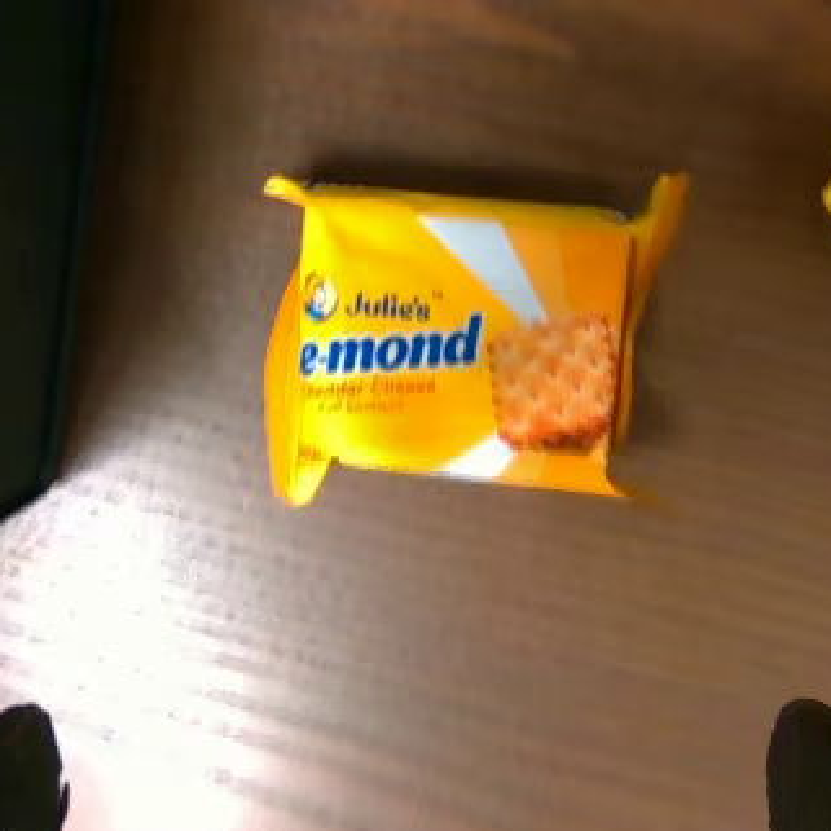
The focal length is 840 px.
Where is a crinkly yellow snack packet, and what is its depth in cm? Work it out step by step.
Pixel: (464, 299)
Opposite edges: (474, 201), (476, 478)
Span in pixels = √((476 − 474)² + (478 − 201)²) = 277 px
Physical span ≈ 4.8 cm
Distance from the camera = focal length × physical span / span in pixels = 840 × 4.8 / 277 = 14.6 cm
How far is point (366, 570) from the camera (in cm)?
18.3
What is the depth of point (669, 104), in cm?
15.8
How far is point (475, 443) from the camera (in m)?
0.15
